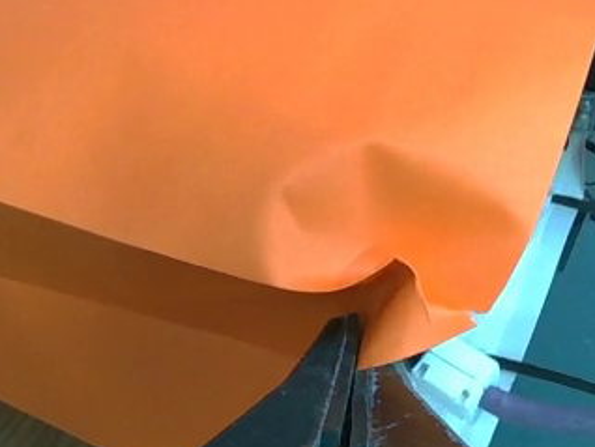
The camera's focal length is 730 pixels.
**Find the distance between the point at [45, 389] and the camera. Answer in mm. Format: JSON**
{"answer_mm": 211}

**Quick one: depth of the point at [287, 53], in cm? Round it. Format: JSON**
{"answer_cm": 15}

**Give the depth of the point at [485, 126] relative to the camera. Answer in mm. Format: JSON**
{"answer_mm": 132}

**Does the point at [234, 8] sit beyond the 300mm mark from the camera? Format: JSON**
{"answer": false}

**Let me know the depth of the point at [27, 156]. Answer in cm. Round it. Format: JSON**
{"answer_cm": 15}

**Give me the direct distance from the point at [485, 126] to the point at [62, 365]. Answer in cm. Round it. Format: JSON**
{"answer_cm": 13}

